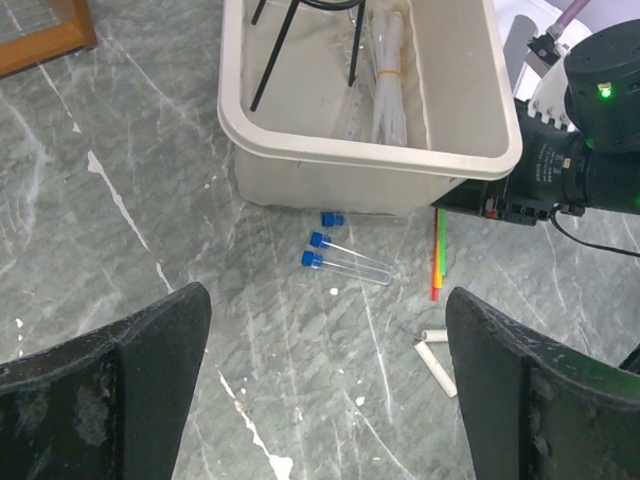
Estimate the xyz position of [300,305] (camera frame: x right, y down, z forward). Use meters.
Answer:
(-0.016, 0.056, 0.395)

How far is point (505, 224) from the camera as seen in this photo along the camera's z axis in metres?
0.479

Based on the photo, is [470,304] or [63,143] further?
[63,143]

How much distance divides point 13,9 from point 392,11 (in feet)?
1.151

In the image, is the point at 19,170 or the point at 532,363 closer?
the point at 532,363

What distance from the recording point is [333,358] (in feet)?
1.271

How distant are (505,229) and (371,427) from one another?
0.250 m

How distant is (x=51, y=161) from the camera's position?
1.257 ft

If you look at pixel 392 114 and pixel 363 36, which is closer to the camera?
pixel 392 114

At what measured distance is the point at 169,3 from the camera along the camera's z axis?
0.463 metres

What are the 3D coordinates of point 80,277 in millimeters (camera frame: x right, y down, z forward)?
(-184, 28, 360)

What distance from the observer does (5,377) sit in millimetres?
76

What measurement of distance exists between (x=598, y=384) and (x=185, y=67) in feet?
1.486

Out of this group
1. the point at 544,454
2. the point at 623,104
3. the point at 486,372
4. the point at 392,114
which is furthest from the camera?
the point at 392,114

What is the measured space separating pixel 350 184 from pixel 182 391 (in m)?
0.248

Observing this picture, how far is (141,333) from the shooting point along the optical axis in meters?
0.102

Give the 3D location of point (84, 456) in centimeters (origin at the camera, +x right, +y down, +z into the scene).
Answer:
(-4.0, 3.7, 8.0)

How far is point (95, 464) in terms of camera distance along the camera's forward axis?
3.29 inches

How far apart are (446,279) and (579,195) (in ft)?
0.496

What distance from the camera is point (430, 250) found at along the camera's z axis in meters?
0.446

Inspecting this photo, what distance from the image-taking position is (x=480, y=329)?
0.356 feet

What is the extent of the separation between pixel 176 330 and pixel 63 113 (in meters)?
0.356

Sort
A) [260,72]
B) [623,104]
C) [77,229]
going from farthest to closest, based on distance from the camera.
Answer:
1. [260,72]
2. [77,229]
3. [623,104]
